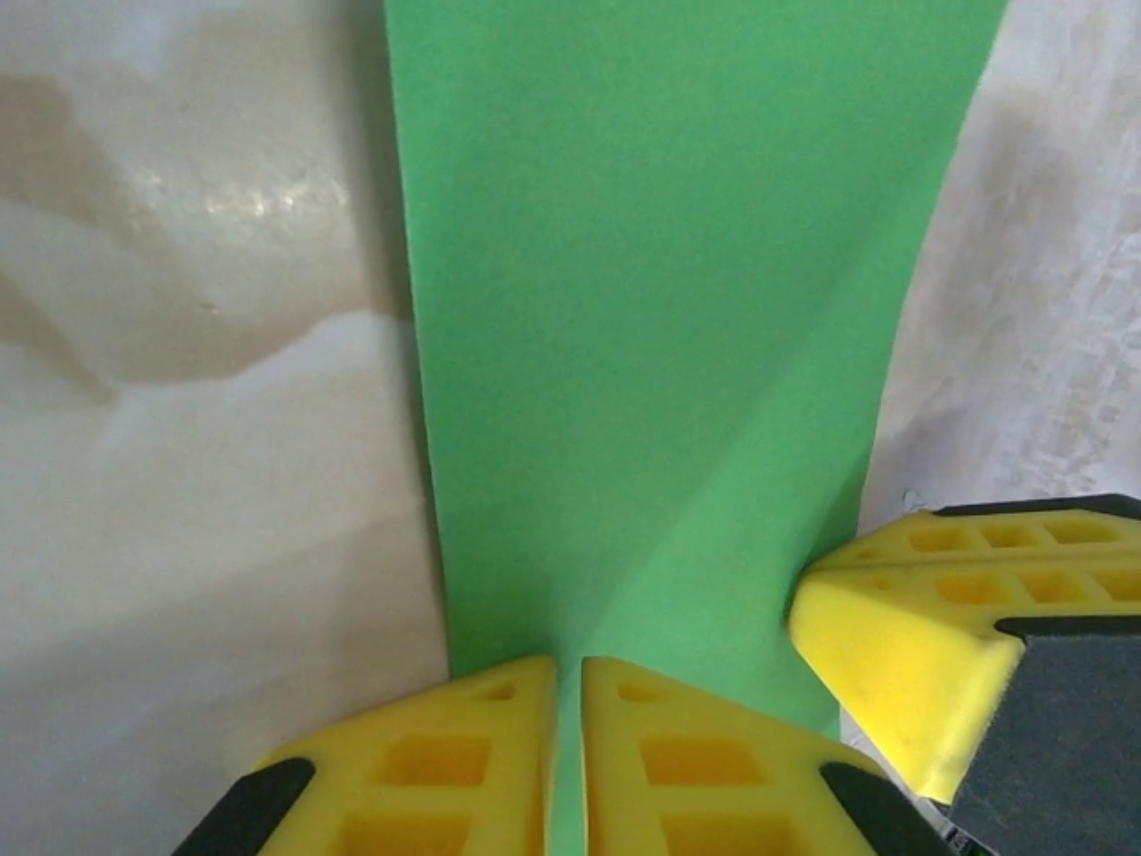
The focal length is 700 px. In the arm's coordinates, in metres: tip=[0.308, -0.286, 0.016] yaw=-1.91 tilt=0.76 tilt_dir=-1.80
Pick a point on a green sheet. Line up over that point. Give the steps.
Green sheet: at (671, 200)
Going straight down, the gripper lands at: (553, 682)
Offset right in the image ≈ 0.016 m
Offset up in the image ≈ 0.062 m
Image right, in the arm's axes = (cos(yaw), sin(yaw)) = (cos(-1.91), sin(-1.91)) = (-0.333, -0.943)
Image up, in the arm's axes = (-sin(yaw), cos(yaw)) = (0.943, -0.333)
Move = offset right × image right + offset up × image up = 0.016 × (-0.333, -0.943) + 0.062 × (0.943, -0.333) = (0.053, -0.036) m
New position = tip + move = (0.308, -0.286) + (0.053, -0.036) = (0.361, -0.322) m
Distance to move = √(0.053² + (-0.036)²) = 0.064 m
Lined up to begin with (within 0.02 m)? 0.064 ≥ 0.02, so no
